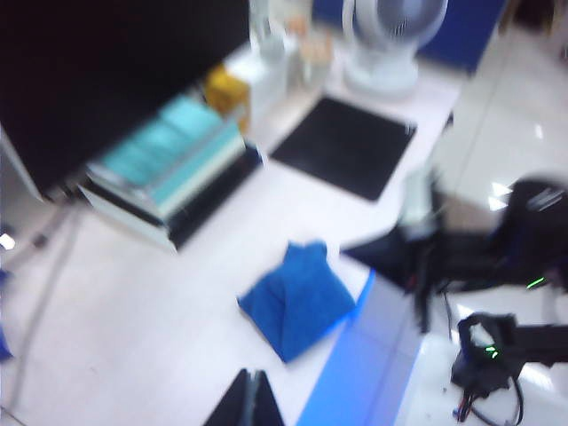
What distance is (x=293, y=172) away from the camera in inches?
35.26

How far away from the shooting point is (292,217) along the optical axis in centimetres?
81.0

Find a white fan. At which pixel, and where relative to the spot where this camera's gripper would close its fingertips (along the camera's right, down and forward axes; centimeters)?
[382, 43], offset (22.9, -45.2, 89.0)

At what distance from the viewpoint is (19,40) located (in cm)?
44.1

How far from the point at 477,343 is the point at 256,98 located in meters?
0.684

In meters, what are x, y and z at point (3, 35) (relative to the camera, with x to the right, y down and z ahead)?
(-0.304, -0.188, 0.423)

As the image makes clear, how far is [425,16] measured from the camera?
96.5 centimetres

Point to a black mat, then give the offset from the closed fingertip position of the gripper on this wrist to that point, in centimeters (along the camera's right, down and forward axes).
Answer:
[343,146], offset (13.2, -19.8, 86.3)

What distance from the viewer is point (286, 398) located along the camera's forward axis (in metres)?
0.586

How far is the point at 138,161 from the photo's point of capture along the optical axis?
739 millimetres

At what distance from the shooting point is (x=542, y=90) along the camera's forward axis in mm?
2687

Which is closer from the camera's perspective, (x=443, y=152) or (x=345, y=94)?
(x=345, y=94)

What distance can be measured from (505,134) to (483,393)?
7.016 ft

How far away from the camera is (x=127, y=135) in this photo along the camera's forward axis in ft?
2.141

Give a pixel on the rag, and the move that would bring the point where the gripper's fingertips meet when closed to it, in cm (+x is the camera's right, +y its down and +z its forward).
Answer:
(297,303), offset (1.9, 10.0, 52.9)

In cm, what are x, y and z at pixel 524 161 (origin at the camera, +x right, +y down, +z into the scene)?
(127.1, -28.9, 220.6)

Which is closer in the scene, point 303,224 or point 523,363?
point 523,363

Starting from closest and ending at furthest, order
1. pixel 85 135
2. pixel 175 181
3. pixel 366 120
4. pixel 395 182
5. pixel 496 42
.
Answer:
pixel 85 135 < pixel 175 181 < pixel 395 182 < pixel 366 120 < pixel 496 42

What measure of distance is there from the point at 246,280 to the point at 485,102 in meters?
2.397

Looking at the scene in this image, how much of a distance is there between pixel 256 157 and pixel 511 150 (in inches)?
75.40
